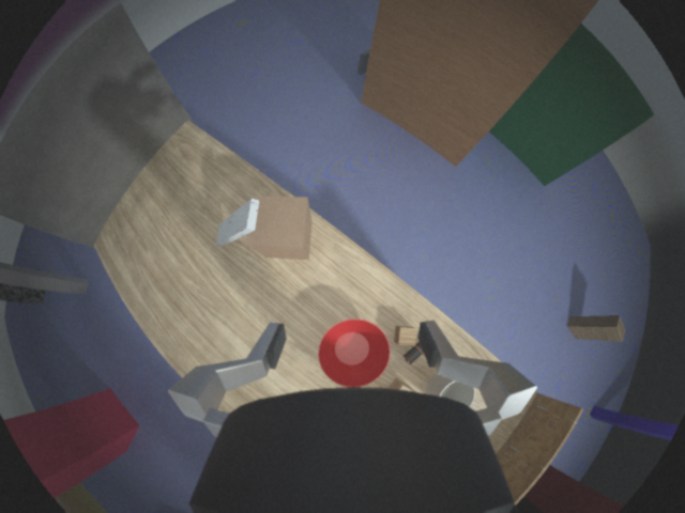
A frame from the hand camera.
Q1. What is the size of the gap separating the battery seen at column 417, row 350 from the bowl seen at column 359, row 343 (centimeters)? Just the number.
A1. 5.1

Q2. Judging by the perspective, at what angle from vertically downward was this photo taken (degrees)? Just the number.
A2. 11

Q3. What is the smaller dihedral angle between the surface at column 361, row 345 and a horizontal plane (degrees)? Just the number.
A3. 1

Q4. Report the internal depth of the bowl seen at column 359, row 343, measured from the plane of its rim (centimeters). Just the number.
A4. 4.8

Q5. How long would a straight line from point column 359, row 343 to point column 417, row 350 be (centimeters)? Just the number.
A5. 12.2

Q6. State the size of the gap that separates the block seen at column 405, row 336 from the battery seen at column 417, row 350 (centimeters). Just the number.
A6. 0.9

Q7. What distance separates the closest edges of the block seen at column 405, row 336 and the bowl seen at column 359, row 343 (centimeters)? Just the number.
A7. 2.6

